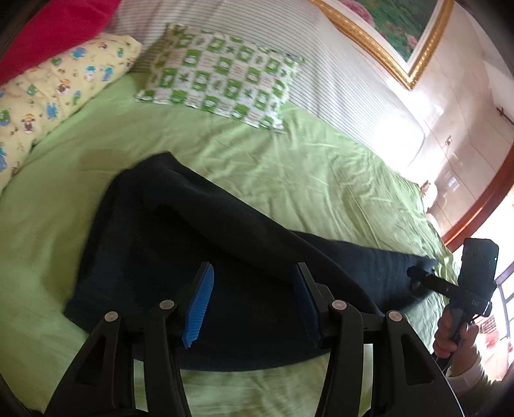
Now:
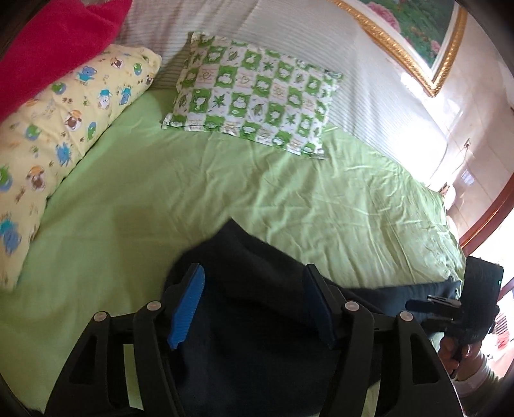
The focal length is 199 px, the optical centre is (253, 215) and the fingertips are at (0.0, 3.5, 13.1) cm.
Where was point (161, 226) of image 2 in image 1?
[114, 163]
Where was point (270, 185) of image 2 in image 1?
[220, 144]
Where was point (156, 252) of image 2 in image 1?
[104, 179]
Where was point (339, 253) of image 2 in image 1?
[285, 205]
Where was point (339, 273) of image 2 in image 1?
[283, 222]
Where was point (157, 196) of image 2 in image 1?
[117, 143]
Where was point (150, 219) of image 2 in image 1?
[107, 158]
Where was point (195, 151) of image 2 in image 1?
[158, 117]
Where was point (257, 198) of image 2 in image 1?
[204, 151]
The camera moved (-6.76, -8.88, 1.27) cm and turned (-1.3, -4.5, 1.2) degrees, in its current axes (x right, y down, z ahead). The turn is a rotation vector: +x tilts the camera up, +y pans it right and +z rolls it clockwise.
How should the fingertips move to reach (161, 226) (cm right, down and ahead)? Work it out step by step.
Match in image 1: (114, 163)
Lens distortion: too large to triangulate
Depth by eye ≈ 22.6 cm
Right of the camera ≈ -11.4 cm
Down from the camera ≈ 1.4 cm
Offset = (right, down, depth) − fingertips = (-11.4, 1.4, 22.6) − (0.0, 3.5, 13.1) = (-11.4, -2.1, 9.5) cm
Between the fingers? no
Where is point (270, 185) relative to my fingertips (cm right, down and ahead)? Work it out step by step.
Match in image 1: (220, 144)
Lens distortion: too large to triangulate
Depth by eye ≈ 34.2 cm
Right of the camera = (x − centre x) × depth / focal length = (270 − 253) × 34.2 / 199 = 2.9 cm
Down from the camera = (y − centre y) × depth / focal length = (185 − 215) × 34.2 / 199 = -5.2 cm
Offset = (right, down, depth) − fingertips = (2.9, -5.2, 34.2) − (0.0, 3.5, 13.1) = (2.9, -8.7, 21.1) cm
Between the fingers? no
